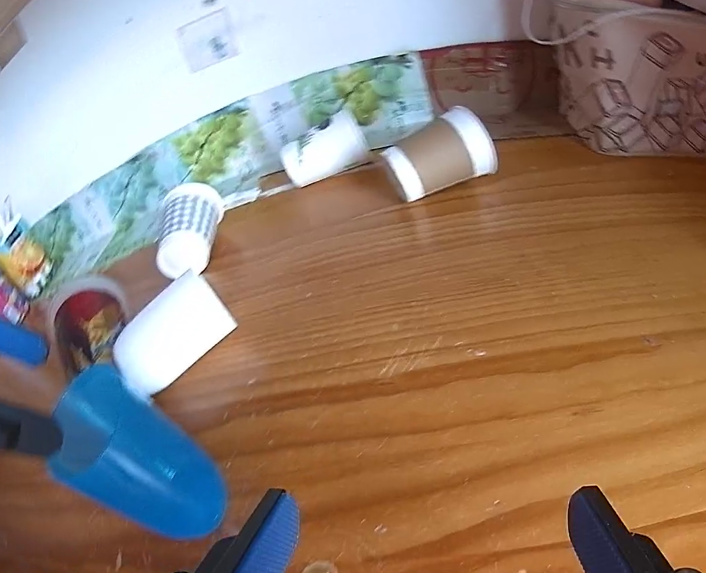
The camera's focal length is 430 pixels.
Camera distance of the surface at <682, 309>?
8.6 in
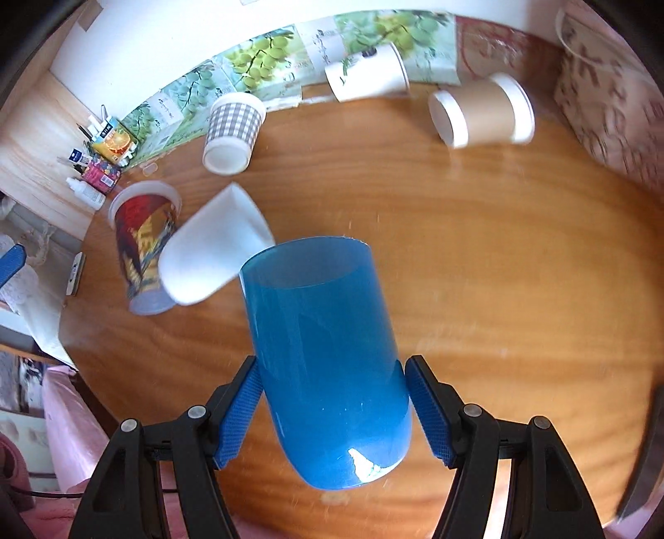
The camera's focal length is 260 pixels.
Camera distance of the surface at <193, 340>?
8.1 in
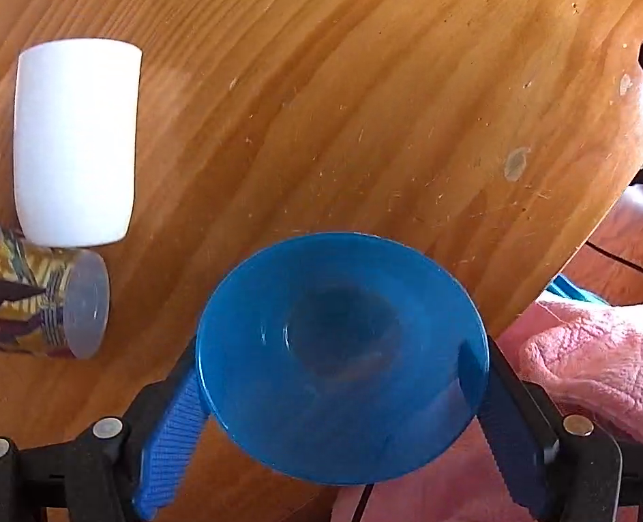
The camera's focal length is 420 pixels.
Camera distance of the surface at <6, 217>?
8.5 in
